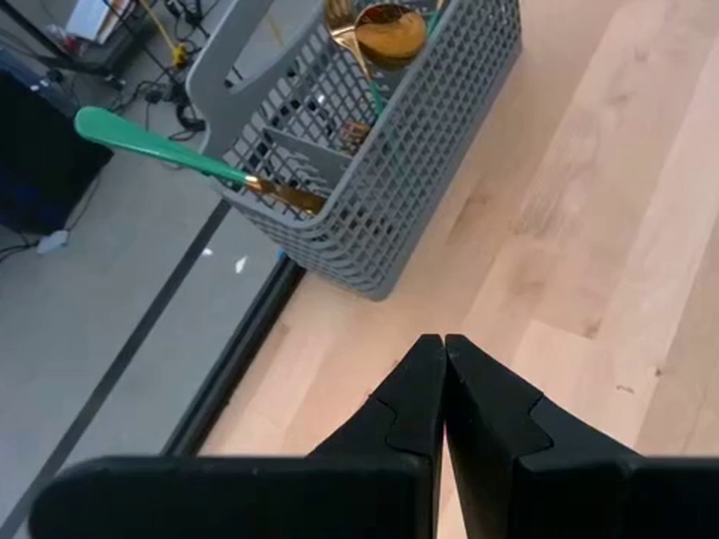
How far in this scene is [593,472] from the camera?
4.3 cm

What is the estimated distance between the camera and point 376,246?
37.3 centimetres

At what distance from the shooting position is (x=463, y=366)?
0.089 m

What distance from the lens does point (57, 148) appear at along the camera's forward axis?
209.2 centimetres

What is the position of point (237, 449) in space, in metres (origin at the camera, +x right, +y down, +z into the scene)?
(-0.101, 0.150, 0.412)

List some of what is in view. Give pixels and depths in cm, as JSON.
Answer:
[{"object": "basket", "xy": [387, 165], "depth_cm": 34.5}]

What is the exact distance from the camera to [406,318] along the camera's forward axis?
401 millimetres

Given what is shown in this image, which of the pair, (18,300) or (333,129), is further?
(18,300)

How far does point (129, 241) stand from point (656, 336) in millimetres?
1973

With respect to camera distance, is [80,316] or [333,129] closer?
[333,129]

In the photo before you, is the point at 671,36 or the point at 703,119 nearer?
the point at 703,119

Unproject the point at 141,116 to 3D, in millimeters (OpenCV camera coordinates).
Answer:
(-982, -696, 2293)

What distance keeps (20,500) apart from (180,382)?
0.635 metres

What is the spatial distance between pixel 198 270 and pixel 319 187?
143.0cm

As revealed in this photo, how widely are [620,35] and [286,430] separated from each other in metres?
0.470

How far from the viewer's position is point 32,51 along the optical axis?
242.9cm

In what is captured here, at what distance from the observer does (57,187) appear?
2.131 metres

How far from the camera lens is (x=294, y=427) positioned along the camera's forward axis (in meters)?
0.400
